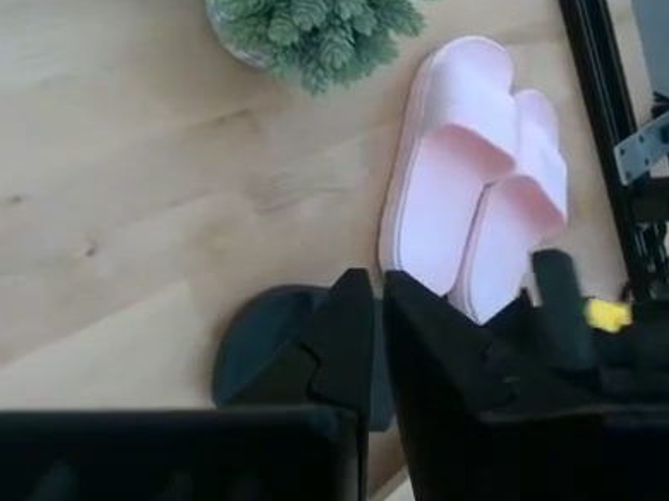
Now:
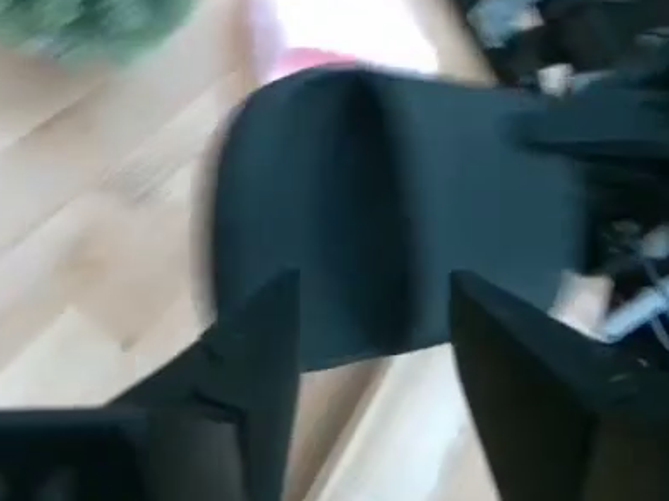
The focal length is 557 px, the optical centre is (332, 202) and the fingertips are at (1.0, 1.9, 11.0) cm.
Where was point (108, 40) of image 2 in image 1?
[308, 68]
